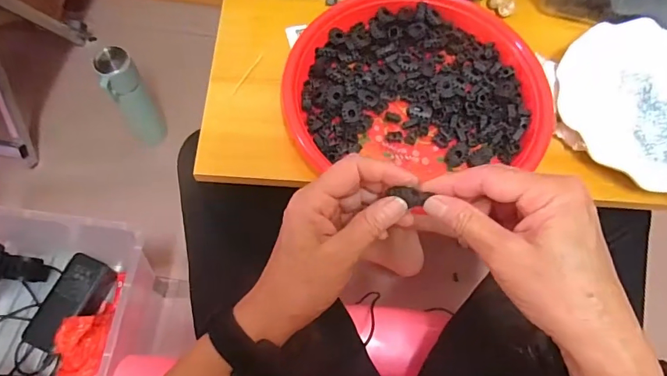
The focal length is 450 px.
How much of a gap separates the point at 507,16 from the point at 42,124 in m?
0.991

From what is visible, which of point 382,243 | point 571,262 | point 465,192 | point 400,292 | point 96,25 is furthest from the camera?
point 96,25

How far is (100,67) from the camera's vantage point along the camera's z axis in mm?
771

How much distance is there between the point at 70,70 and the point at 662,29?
1130 millimetres

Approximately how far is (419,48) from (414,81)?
0.041 meters

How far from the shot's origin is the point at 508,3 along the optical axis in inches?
19.94

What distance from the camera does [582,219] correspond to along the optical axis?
246 millimetres

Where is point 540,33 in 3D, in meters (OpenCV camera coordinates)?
(0.218, -0.163, 0.498)

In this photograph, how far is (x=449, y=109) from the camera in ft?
1.382

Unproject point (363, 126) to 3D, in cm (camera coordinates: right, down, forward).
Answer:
(2.7, -5.6, 41.6)

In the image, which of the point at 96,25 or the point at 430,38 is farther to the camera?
the point at 96,25

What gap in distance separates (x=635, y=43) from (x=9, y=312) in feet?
2.810

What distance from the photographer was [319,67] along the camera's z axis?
1.470 ft

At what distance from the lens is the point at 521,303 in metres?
0.252

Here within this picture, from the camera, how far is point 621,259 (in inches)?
19.37

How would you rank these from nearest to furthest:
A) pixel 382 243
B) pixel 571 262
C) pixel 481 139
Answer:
1. pixel 571 262
2. pixel 481 139
3. pixel 382 243

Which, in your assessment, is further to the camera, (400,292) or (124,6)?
(124,6)

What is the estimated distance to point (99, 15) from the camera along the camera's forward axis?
3.617ft

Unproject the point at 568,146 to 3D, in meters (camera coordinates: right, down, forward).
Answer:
(0.217, -0.038, 0.432)

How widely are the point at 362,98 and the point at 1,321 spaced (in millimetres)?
599

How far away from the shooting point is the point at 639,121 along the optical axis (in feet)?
1.485

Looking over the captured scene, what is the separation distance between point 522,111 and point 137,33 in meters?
1.092

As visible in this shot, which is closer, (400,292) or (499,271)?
(499,271)
